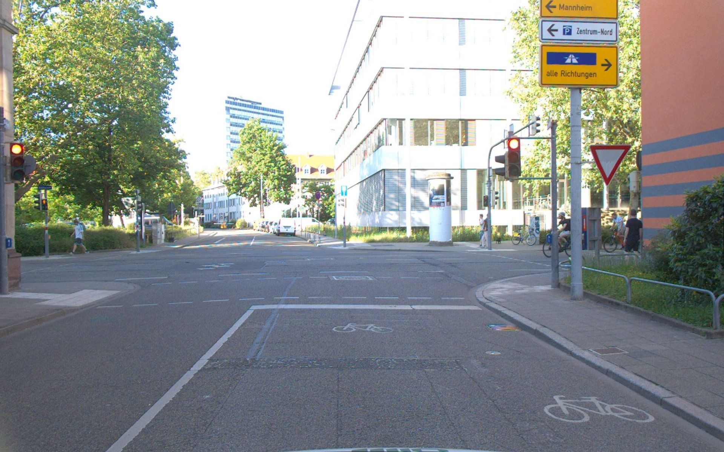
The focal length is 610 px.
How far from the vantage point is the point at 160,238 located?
4473 cm

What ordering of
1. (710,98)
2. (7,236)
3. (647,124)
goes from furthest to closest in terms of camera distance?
1. (647,124)
2. (710,98)
3. (7,236)

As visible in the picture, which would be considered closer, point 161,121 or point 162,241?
point 161,121

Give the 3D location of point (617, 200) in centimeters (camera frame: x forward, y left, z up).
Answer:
(4964, -2039, 174)

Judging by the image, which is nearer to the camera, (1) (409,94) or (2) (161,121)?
(2) (161,121)

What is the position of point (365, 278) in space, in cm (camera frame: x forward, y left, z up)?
(1629, 5, -144)

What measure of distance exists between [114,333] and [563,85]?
341 inches

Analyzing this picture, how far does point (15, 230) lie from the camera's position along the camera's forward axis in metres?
14.5

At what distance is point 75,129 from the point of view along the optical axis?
1359 inches

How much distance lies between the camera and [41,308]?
38.0ft

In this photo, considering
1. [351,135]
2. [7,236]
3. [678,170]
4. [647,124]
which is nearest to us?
[7,236]

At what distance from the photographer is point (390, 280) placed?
51.9 ft

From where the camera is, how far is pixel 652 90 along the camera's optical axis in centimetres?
1686

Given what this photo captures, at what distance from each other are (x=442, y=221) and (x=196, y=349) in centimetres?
2941

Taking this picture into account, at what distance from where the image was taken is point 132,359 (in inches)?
280

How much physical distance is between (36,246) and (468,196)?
30.2 metres

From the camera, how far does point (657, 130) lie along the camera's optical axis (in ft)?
54.7

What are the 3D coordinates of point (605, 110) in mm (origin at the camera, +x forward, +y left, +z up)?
(37328, -14552, 6570)

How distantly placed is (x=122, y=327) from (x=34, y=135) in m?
27.2

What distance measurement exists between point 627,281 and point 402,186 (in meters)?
35.8

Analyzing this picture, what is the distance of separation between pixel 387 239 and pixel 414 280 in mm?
24926

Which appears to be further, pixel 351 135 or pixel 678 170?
pixel 351 135

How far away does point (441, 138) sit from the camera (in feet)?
157
